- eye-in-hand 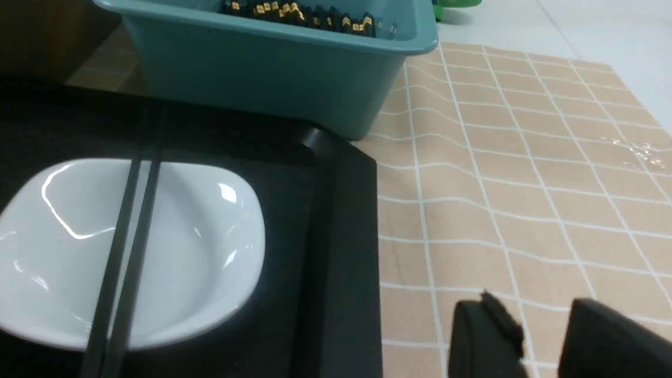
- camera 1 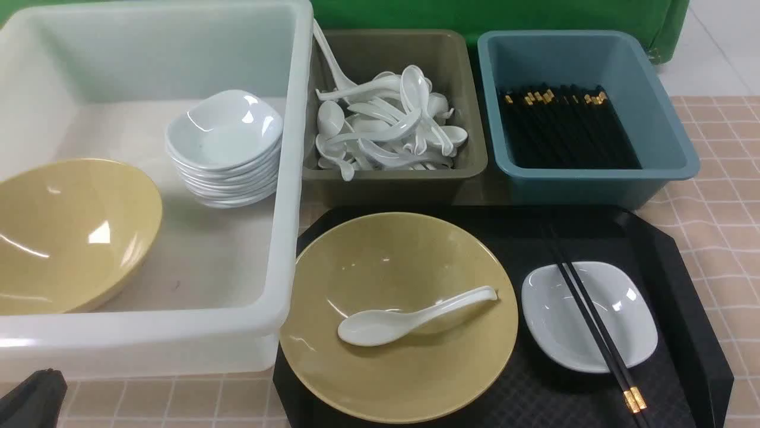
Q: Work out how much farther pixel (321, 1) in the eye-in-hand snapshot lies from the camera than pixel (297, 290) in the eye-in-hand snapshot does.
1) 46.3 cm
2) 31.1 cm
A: 2
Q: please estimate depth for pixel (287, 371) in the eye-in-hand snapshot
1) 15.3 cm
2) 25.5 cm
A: 2
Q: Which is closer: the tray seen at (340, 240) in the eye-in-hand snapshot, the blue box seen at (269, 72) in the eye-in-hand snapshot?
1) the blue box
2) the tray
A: 2
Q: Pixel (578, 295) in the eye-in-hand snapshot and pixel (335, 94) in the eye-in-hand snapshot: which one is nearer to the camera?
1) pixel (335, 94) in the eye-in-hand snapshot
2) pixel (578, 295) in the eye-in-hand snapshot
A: 2
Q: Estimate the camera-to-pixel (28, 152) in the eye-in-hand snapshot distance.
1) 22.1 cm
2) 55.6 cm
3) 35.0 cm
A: 3
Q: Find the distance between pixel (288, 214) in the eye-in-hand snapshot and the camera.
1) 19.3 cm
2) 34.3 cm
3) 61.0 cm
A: 2
